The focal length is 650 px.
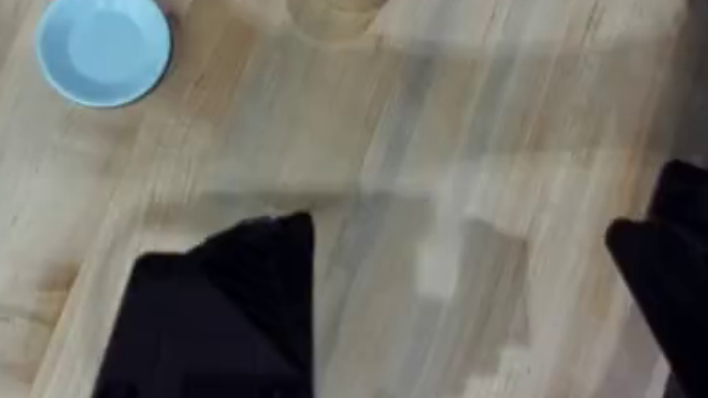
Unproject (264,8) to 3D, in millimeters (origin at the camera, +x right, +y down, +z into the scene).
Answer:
(-57, -121, 406)

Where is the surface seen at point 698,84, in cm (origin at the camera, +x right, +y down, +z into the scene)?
(22.4, -7.5, 43.7)

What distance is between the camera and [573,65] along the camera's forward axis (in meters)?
0.43

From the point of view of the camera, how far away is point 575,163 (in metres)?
0.42

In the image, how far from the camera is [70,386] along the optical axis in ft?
1.22

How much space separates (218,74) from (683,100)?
0.987ft

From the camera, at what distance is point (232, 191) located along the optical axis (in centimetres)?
39.3

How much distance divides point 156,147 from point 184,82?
0.143 feet

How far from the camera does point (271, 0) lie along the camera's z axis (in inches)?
16.02

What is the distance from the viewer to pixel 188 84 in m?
0.40

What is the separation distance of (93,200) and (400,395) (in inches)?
8.58

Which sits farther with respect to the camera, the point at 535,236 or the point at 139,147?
the point at 535,236

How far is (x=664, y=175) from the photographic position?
42.6 cm

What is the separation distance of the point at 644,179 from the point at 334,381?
0.768ft

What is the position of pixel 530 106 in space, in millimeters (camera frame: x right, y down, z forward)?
(112, -59, 422)

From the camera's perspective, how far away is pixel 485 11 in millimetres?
424

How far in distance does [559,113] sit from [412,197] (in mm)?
110

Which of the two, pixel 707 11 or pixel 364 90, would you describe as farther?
pixel 707 11

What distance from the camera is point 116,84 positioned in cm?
38.4

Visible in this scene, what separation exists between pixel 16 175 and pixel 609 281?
1.209 feet

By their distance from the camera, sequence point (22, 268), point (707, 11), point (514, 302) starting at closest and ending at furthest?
point (22, 268)
point (514, 302)
point (707, 11)

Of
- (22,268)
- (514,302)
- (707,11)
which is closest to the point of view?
(22,268)
